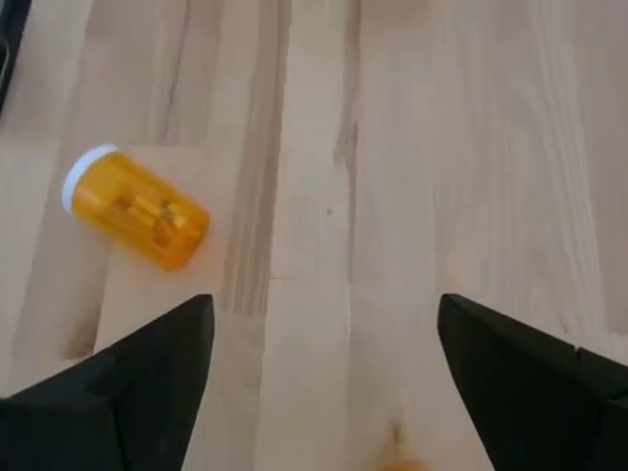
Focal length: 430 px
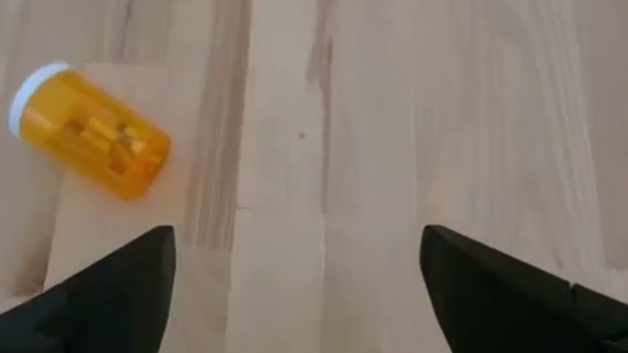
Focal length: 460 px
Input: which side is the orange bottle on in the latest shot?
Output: Left.
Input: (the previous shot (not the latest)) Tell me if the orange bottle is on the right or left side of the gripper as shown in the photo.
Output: Left.
